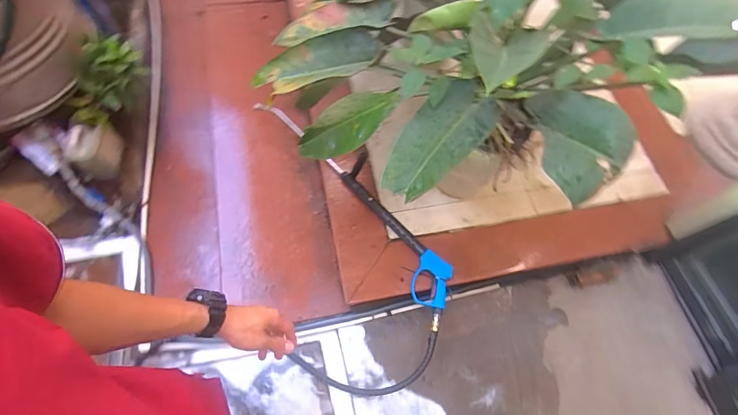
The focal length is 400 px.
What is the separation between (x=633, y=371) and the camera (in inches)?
57.10

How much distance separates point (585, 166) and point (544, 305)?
94.8 cm

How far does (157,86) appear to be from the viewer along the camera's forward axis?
5.421 feet

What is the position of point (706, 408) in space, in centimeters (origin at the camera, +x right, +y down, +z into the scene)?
(115.5, 69.0, 138.3)

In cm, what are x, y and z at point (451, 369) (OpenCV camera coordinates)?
(29.1, 57.2, 142.1)

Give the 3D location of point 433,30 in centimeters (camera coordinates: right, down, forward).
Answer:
(15.2, -41.8, 95.5)

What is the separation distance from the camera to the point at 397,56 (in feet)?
2.798

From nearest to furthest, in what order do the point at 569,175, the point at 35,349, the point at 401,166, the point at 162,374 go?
the point at 35,349, the point at 162,374, the point at 569,175, the point at 401,166

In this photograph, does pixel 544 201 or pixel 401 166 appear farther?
pixel 544 201

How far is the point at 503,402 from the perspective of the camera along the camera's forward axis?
4.461ft

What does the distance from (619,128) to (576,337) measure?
40.52 inches

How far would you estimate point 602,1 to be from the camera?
3.712ft

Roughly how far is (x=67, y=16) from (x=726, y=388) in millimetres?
2565

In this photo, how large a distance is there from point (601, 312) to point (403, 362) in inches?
31.67

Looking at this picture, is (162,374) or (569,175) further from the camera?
(569,175)

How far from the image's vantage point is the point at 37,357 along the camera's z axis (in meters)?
0.252

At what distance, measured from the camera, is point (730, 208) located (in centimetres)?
130.6

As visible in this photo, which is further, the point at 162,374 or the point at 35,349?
the point at 162,374

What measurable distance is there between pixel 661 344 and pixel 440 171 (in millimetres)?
1288

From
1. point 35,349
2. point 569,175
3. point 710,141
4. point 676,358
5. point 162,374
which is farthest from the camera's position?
point 710,141

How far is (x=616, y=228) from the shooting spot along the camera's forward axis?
1.527 metres

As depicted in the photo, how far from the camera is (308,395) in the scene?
1337 mm

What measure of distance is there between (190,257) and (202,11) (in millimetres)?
1120
